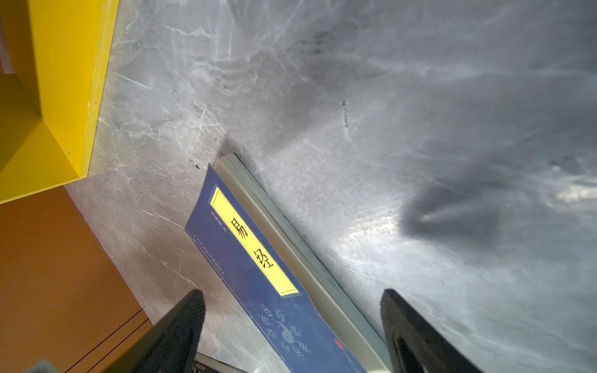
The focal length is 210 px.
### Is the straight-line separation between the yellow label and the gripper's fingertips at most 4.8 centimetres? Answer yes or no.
No.

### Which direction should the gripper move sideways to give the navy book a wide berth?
Right.

